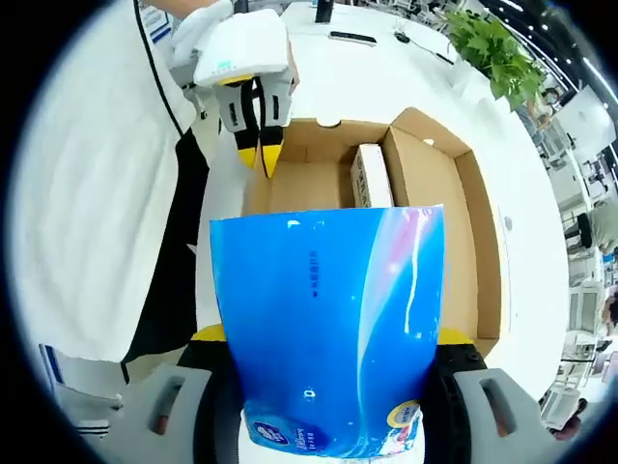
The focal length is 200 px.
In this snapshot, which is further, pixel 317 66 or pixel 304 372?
pixel 317 66

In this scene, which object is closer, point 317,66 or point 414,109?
point 414,109

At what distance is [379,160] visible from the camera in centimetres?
22.2

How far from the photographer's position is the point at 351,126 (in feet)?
0.688

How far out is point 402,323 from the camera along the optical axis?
6.2 cm

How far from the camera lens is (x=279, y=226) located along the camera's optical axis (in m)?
0.070

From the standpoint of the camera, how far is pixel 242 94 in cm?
15.1

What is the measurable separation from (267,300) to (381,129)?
0.228 metres

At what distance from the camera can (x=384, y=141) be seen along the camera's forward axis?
0.223m

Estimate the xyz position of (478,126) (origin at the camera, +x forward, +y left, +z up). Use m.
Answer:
(0.389, -0.437, 0.312)

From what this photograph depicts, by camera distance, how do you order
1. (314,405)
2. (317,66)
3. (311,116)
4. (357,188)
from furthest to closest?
(317,66), (311,116), (357,188), (314,405)

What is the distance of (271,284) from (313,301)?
15 millimetres

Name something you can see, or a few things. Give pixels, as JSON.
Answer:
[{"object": "potted plant", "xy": [492, 47]}]

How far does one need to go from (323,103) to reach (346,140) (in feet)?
0.511

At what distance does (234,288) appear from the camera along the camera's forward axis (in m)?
0.070

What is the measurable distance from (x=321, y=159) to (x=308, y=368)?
262 millimetres

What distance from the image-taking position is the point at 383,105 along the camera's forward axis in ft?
1.112

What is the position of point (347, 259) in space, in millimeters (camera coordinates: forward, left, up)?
(65, -8, -7)
